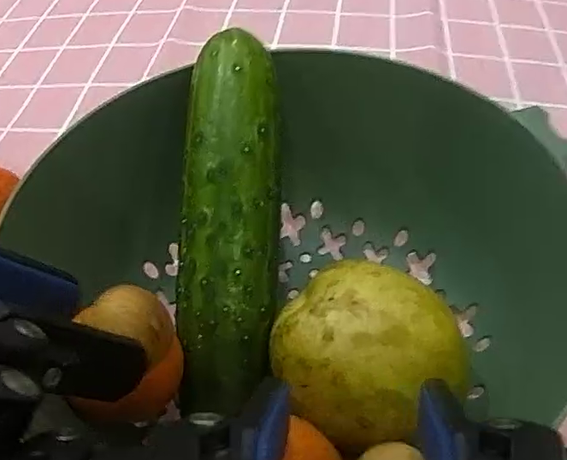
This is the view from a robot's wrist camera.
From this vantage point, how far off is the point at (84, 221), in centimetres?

Somewhere near 23.8 centimetres.

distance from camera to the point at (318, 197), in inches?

I'd say 11.4 inches.

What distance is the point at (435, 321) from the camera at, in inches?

Looks like 7.6 inches.

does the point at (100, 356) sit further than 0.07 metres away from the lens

Yes.

